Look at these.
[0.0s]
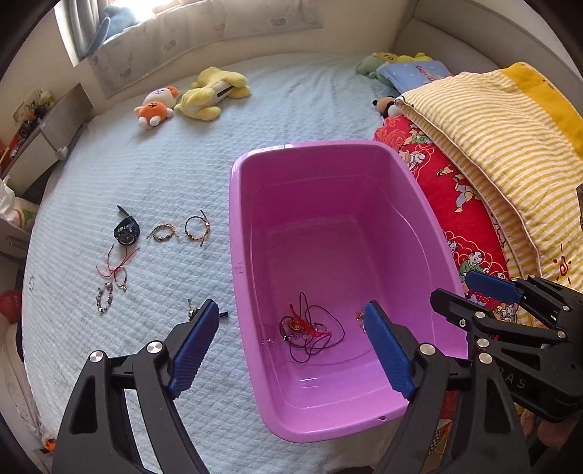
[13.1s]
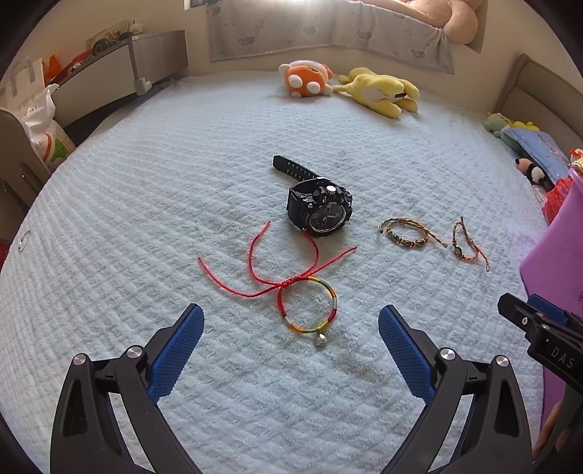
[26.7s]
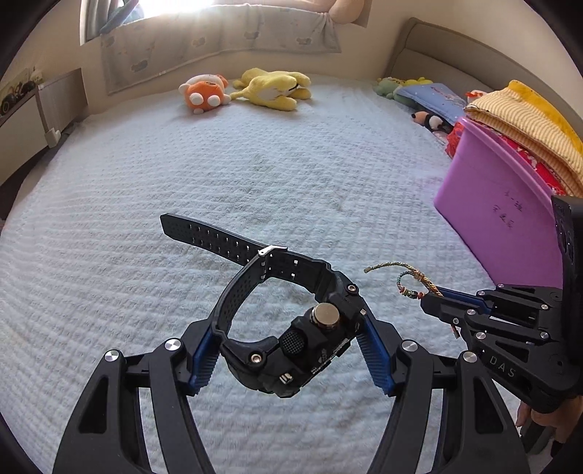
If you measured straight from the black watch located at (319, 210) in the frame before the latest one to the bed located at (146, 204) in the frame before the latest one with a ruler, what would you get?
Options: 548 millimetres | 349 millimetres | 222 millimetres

222 millimetres

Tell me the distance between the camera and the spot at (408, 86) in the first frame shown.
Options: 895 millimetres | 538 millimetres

538 millimetres

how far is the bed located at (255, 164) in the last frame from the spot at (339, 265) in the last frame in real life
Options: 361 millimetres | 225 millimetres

225 millimetres

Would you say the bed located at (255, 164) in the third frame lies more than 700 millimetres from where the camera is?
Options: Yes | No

No

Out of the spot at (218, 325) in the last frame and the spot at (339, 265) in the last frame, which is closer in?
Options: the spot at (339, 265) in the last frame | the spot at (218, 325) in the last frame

the spot at (218, 325) in the last frame

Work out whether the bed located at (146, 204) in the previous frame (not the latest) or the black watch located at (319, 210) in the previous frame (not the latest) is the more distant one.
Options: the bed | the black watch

the bed

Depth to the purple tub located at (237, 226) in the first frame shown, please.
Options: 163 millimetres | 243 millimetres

243 millimetres

